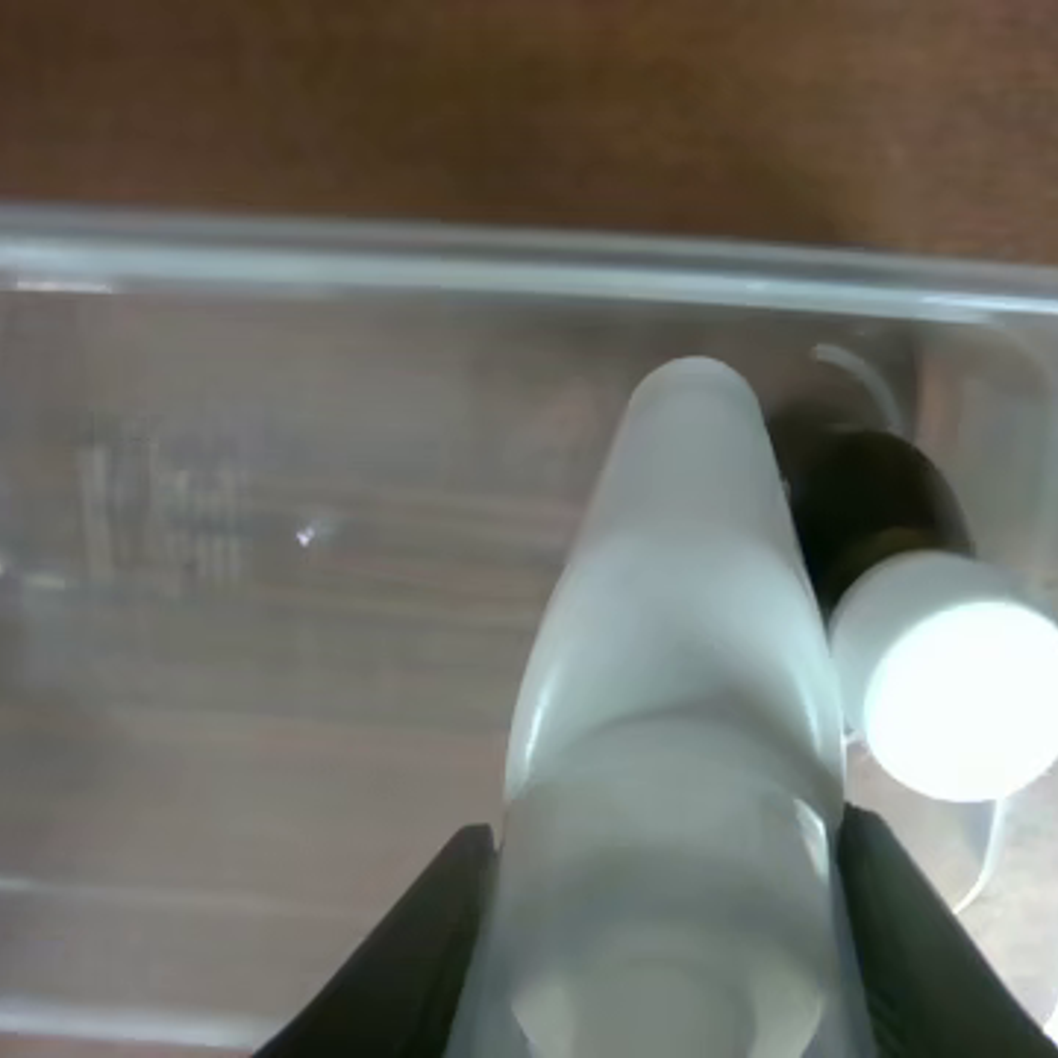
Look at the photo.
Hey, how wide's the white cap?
35 millimeters
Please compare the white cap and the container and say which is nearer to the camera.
the white cap
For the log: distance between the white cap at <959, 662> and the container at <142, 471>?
205 millimeters
